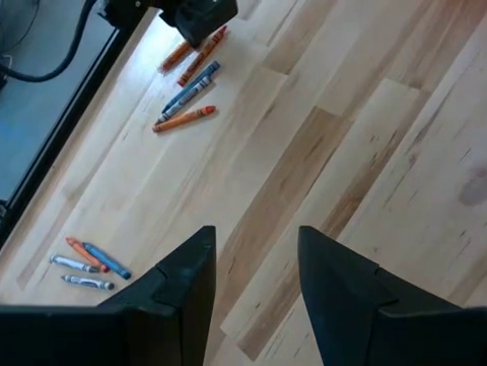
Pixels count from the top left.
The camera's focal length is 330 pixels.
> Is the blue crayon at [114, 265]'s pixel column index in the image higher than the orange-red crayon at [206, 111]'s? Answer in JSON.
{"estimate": "no"}
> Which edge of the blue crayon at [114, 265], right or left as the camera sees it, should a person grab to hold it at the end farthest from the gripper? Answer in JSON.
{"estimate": "left"}
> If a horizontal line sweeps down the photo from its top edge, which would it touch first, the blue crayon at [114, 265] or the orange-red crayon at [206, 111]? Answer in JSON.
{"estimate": "the orange-red crayon"}
